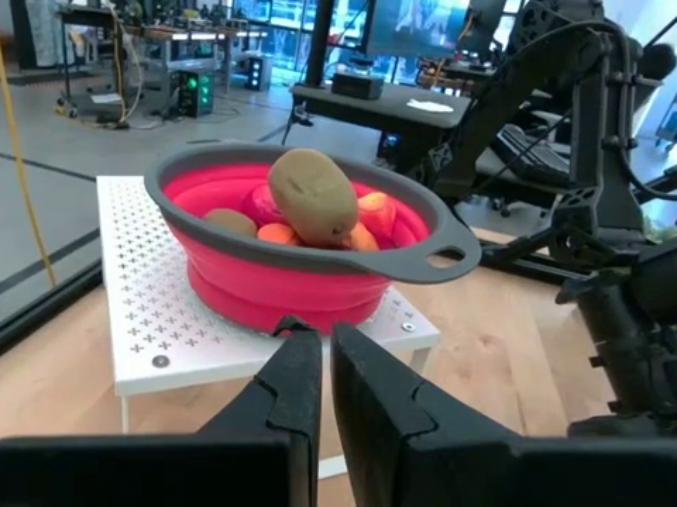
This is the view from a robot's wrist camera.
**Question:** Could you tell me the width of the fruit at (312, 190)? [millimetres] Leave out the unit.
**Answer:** 46

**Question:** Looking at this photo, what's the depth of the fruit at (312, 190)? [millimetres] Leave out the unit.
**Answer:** 281

